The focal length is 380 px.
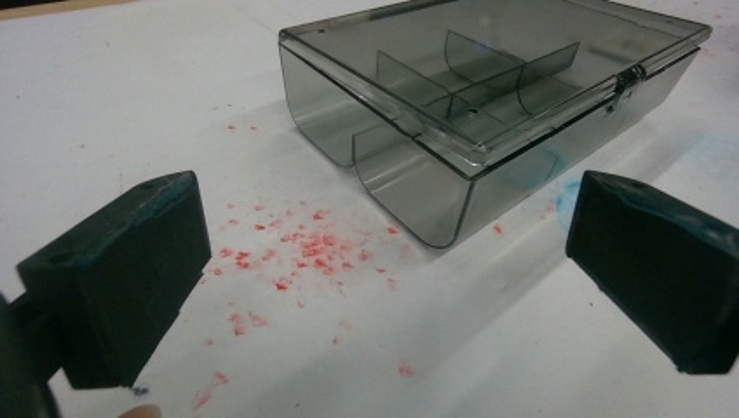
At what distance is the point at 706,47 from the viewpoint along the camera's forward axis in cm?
31.6

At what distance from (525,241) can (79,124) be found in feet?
0.772

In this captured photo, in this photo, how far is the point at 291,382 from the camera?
0.382ft

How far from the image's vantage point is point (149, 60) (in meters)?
0.259

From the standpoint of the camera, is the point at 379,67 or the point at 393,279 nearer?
the point at 393,279

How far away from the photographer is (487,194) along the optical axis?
0.134 metres

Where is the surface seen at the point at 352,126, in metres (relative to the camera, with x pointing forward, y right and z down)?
(0.160, -0.007, -0.035)

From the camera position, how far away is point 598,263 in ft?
0.250

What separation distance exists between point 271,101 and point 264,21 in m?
0.130

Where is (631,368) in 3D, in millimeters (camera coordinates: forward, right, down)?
(124, 86, 53)

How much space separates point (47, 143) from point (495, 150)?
21.7 cm

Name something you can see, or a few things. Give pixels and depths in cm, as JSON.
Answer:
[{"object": "box", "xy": [488, 96], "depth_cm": 22.4}]

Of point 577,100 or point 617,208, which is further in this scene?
point 577,100

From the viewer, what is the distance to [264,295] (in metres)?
0.137

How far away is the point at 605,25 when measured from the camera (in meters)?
0.223

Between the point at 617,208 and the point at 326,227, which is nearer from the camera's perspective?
the point at 617,208

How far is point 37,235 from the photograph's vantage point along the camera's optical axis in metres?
0.150

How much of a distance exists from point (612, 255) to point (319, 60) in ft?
0.436
